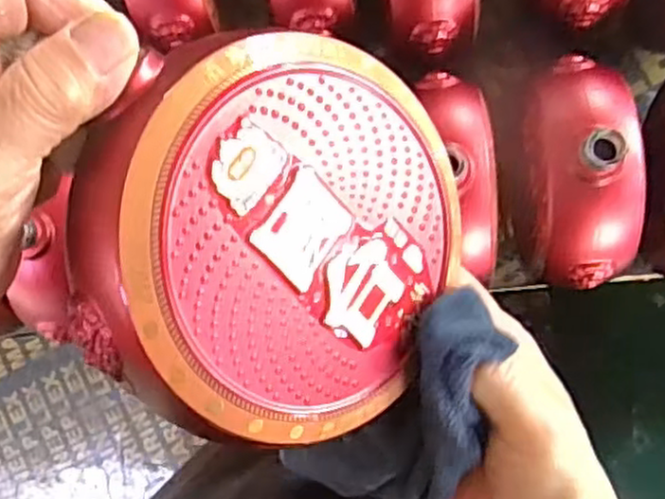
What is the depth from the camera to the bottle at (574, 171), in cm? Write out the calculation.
Edges: (578, 54), (578, 290)
Real size across the line of sight ≈ 13.8 cm
Size in the image = 290 − 54 = 236 px
Focal length ≈ 730 px
Depth = focal length × real size ÷ size in the image = 730 × 13.8 ÷ 236 = 42.7 cm
